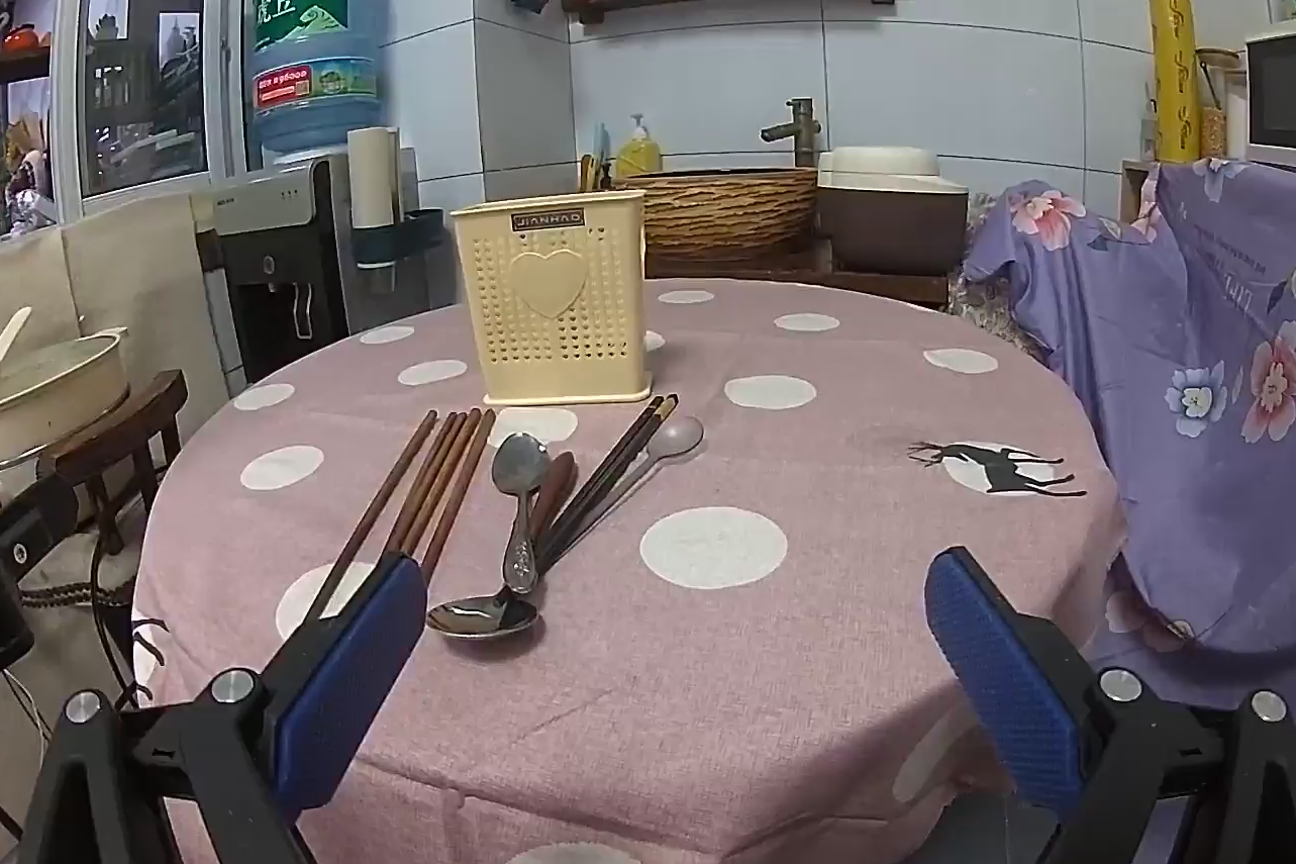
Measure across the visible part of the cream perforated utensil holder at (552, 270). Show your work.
Actual size ≈ 13.1 cm
Edge pixels: (469, 302), (642, 295)
Size in pixels = sqrt((642 - 469)^2 + (302 - 295)^2) = 173 px
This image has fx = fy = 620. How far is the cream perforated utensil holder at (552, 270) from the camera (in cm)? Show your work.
Distance = focal length * actual size / size in pixels = 620 * 13.1 / 173 = 46.9 cm
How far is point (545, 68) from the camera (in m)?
1.219
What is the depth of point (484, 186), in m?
1.071
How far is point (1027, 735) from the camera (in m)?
0.065
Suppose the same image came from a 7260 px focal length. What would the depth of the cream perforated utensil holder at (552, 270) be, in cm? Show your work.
Distance = focal length * actual size / size in pixels = 7260 * 13.1 / 173 = 549.7 cm
